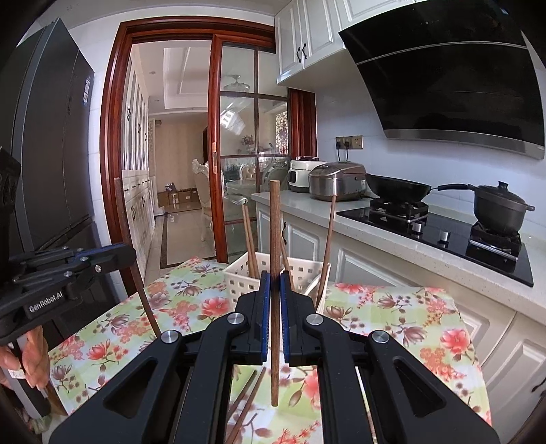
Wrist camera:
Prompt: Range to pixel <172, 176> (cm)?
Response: It's 525 centimeters away.

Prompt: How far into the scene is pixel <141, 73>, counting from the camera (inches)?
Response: Looks like 69 inches.

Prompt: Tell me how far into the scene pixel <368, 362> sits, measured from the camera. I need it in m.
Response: Approximately 0.06 meters.

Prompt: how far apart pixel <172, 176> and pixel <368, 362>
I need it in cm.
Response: About 609 centimeters.

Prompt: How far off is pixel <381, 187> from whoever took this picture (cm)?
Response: Roughly 76 centimeters.

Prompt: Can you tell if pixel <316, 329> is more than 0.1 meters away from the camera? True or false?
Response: False.

